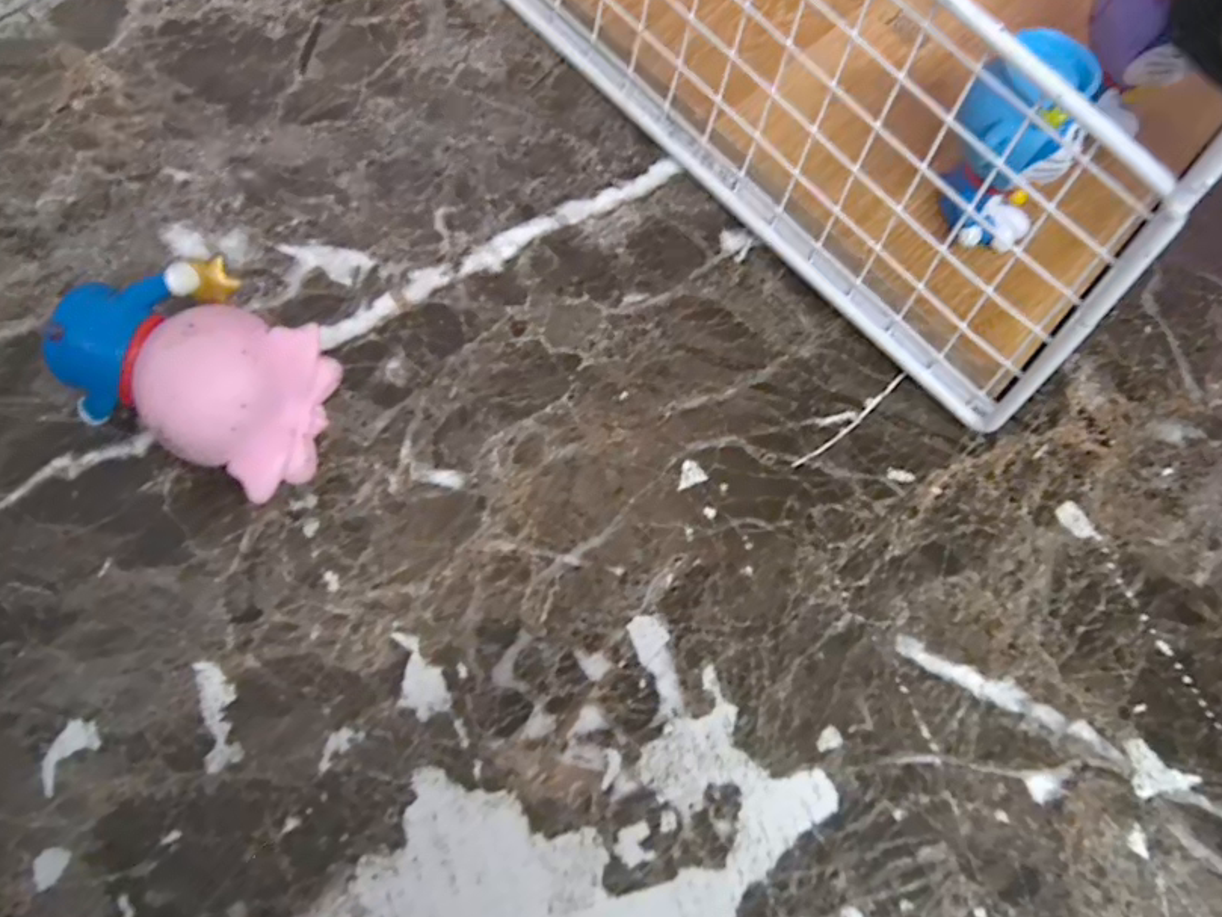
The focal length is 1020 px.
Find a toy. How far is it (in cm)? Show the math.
Position in the image: (231, 384)
Endpoints: (159, 441), (235, 288)
Size in pixels = sqrt((235 - 159)^2 + (441 - 288)^2) = 171 px
Physical size: about 3.1 cm
Distance from the camera = focal length * physical size / size in pixels = 1020 * 3.1 / 171 = 18.5 cm
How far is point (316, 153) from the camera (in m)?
0.240
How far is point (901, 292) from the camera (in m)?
0.246
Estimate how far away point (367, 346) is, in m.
0.224
